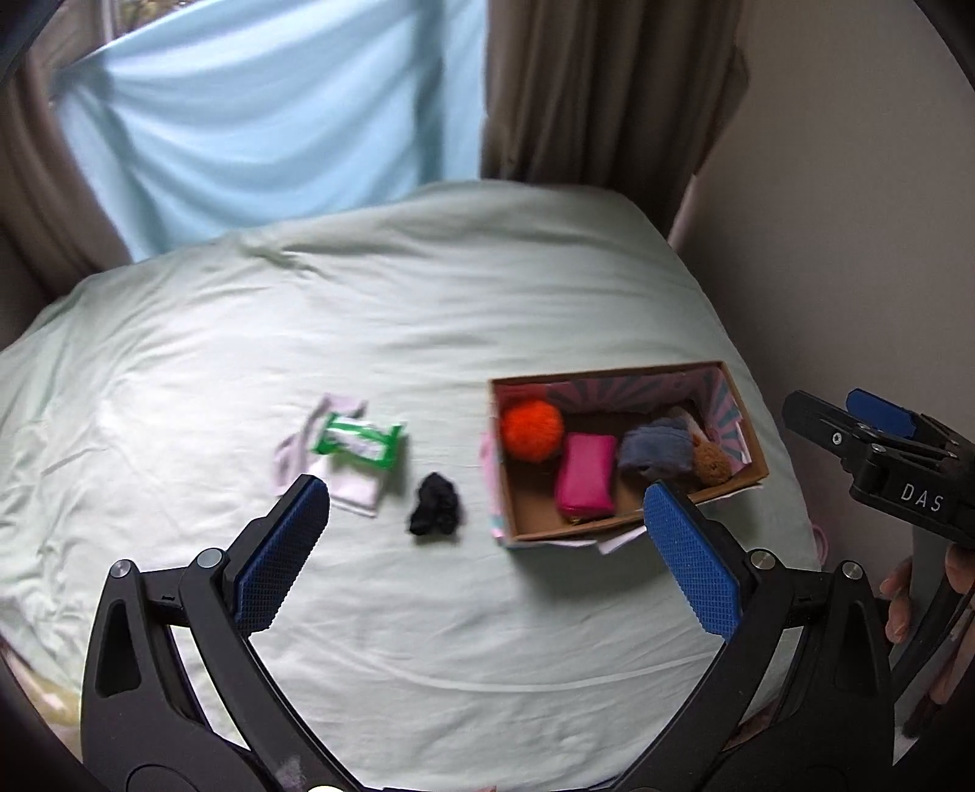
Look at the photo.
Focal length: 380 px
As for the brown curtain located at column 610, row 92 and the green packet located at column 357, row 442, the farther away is the brown curtain.
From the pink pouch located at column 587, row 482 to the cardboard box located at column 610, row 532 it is 68 millimeters.
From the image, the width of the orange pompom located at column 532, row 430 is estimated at 68 millimeters.
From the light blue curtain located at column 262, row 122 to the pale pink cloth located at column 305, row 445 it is 774 millimeters.
